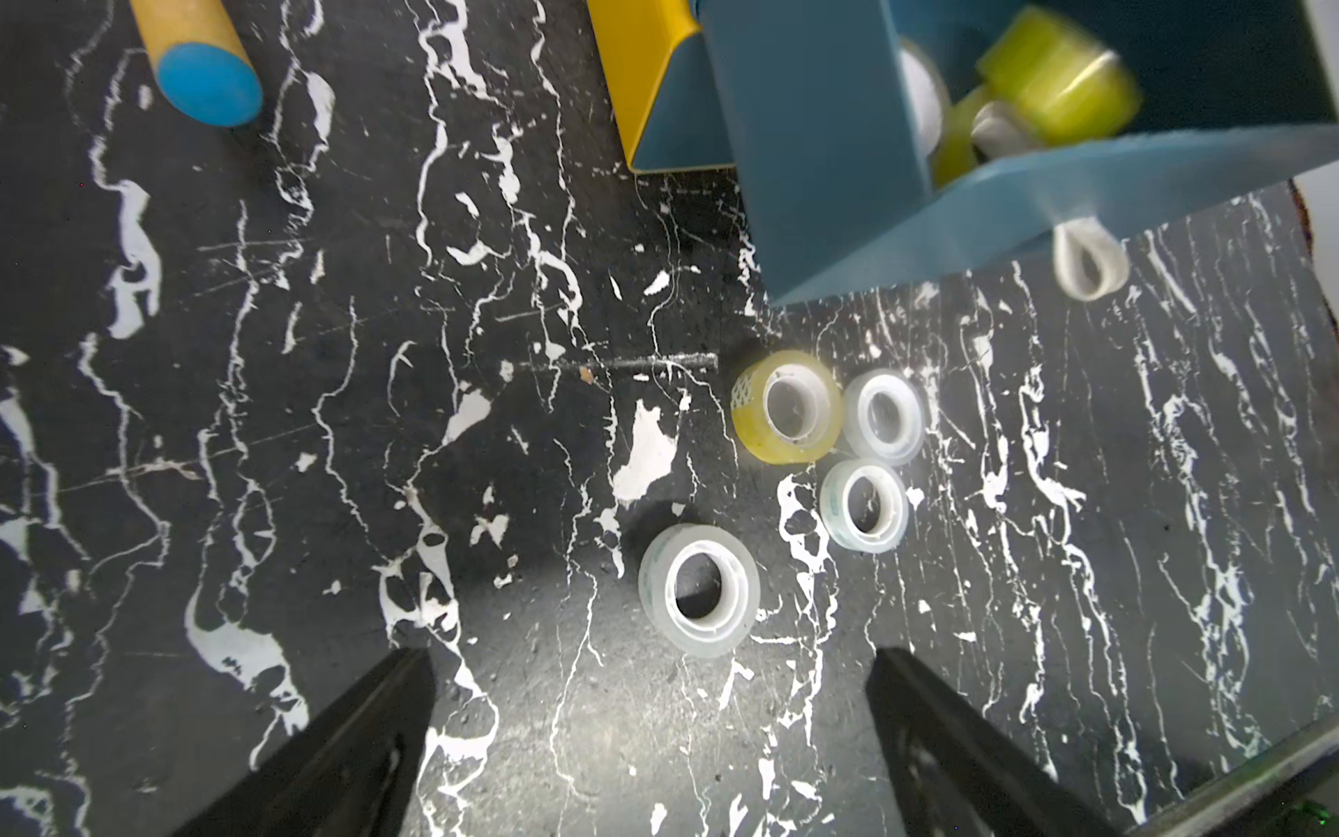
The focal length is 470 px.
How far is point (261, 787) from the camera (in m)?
0.062
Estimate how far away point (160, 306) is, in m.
0.158
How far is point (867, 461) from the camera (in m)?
0.223
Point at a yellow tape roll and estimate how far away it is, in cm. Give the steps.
Location: (792, 370)
Opposite edges: (760, 362), (815, 461)
Size in pixels = √((815 - 760)² + (461 - 362)²) = 113 px
Physical size ≈ 4.7 cm
Distance = focal length × physical size / size in pixels = 470 × 4.7 / 113 = 19.5 cm
